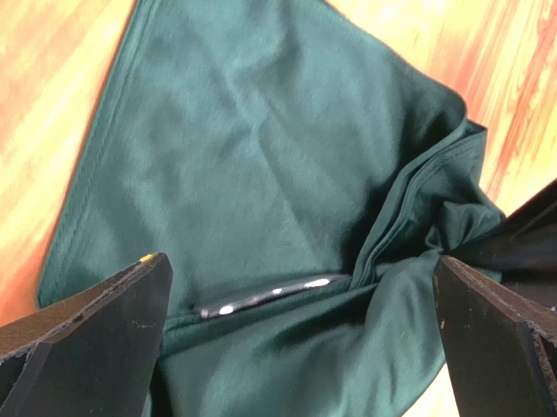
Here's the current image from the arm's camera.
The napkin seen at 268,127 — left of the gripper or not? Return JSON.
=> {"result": true}
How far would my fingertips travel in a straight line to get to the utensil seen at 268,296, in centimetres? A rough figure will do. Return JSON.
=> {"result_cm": 8}
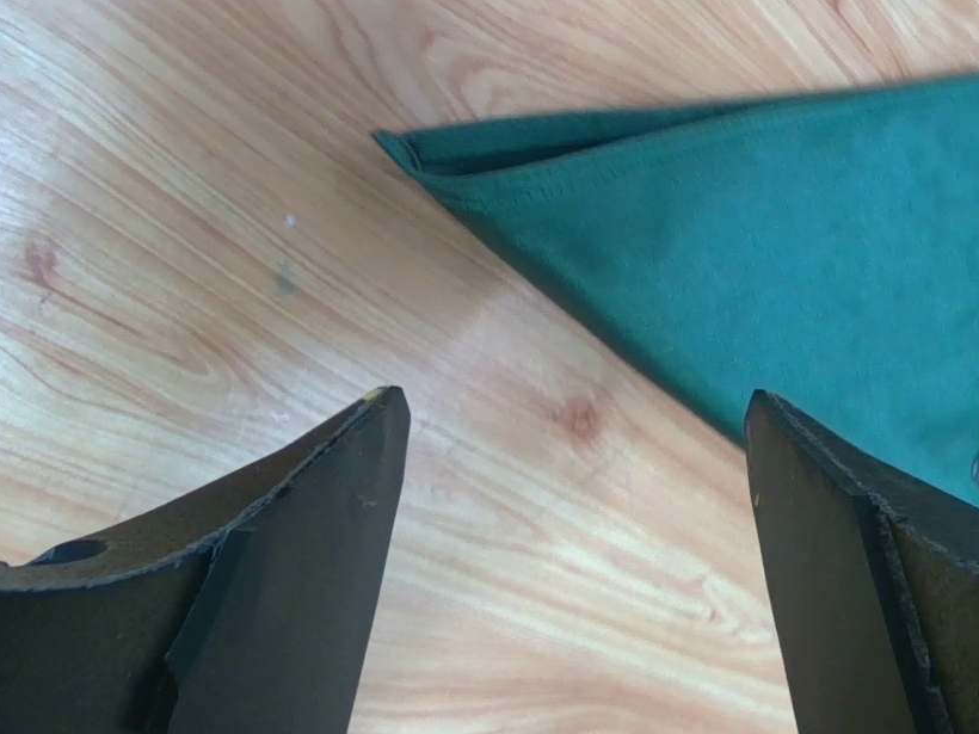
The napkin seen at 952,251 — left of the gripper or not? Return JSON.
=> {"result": false}
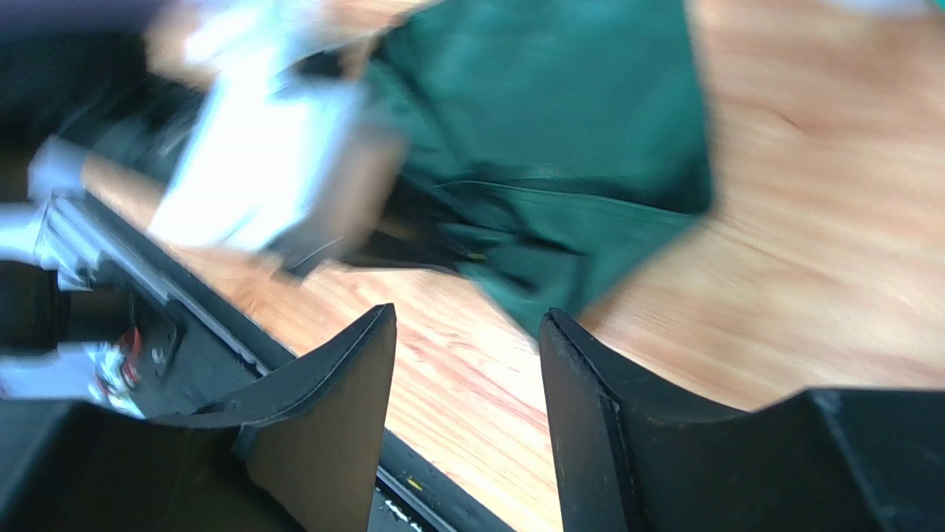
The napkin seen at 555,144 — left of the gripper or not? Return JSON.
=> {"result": false}
